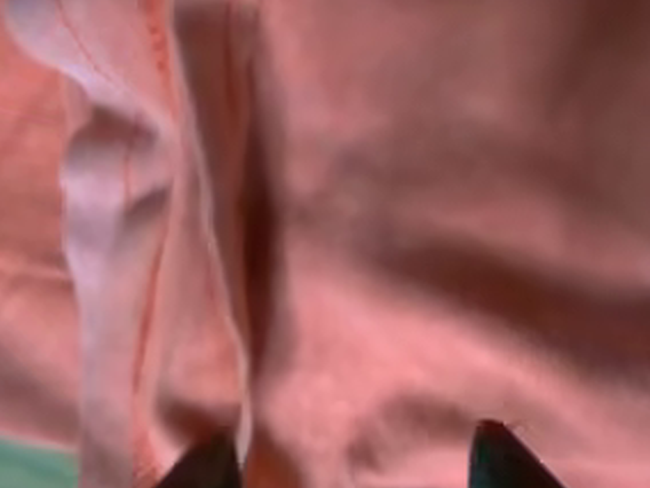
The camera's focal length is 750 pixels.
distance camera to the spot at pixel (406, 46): 12.5 centimetres
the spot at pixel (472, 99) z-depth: 12.7 centimetres
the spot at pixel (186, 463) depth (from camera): 8.2 centimetres
